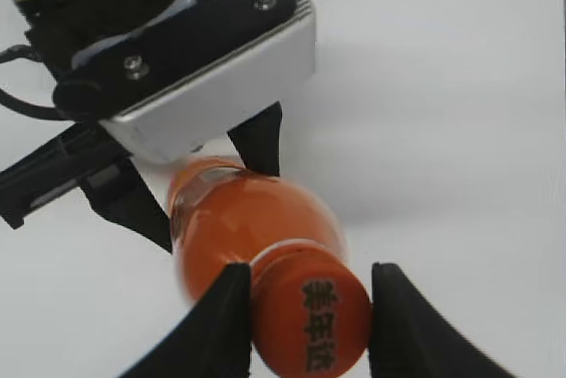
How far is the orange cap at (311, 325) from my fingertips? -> about 10 millimeters
